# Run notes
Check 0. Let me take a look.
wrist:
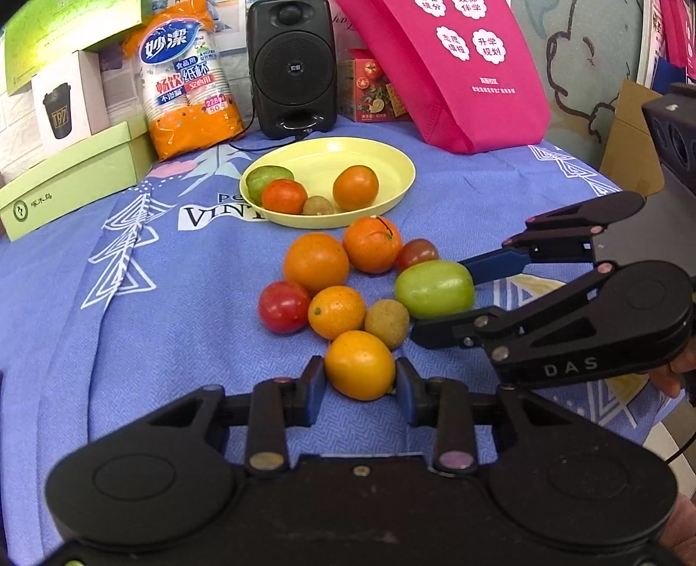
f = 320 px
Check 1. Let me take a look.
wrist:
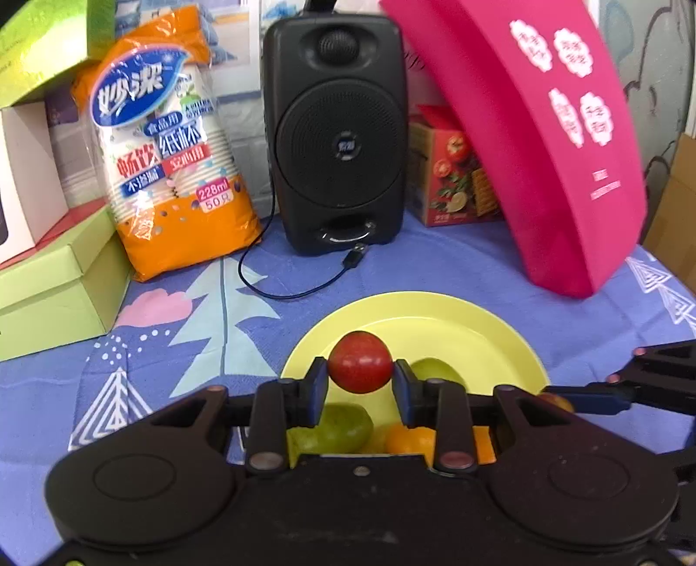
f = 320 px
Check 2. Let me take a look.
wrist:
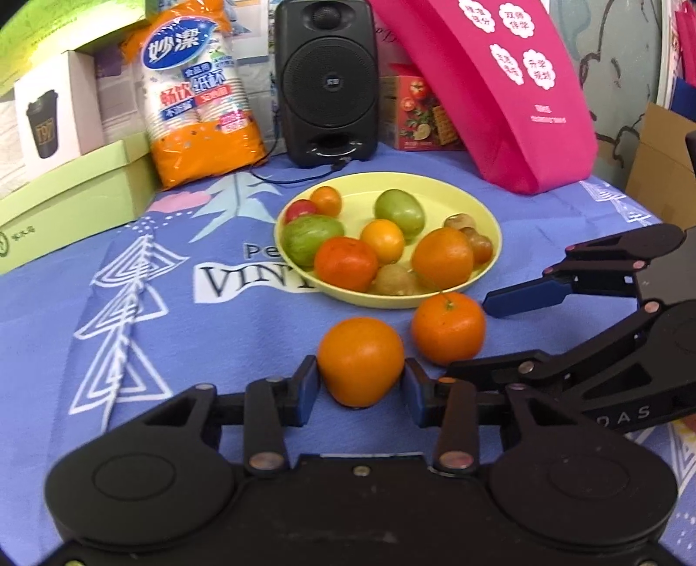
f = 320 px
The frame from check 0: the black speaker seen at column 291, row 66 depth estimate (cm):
37.3
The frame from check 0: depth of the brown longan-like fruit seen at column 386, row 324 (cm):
17.0
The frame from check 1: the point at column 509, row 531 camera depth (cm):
3.8
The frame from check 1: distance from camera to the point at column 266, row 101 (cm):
22.8
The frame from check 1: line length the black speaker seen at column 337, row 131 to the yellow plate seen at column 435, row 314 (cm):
17.0
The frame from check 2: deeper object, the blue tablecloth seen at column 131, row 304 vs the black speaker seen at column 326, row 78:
black speaker
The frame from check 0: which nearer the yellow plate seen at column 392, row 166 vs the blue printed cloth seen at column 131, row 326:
blue printed cloth
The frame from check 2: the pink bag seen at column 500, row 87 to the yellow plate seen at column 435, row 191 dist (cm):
17.3
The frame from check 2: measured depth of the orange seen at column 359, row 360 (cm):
13.3
